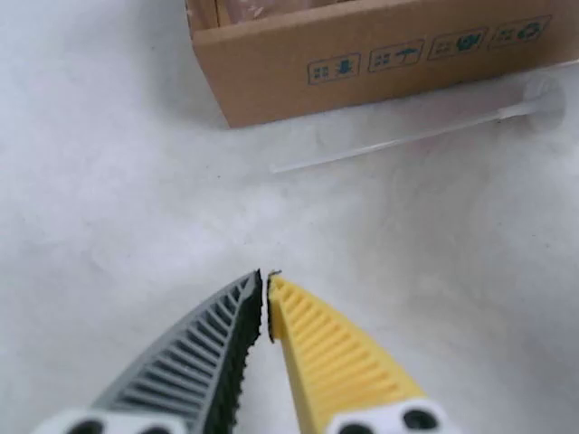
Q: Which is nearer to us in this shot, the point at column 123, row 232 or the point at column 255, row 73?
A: point at column 255, row 73
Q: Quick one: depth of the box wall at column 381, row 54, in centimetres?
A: 18.3
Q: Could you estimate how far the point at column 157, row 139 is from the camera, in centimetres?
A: 24.1
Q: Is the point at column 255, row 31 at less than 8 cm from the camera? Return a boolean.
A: false
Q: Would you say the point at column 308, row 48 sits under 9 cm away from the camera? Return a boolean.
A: false
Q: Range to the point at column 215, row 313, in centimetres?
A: 11.6
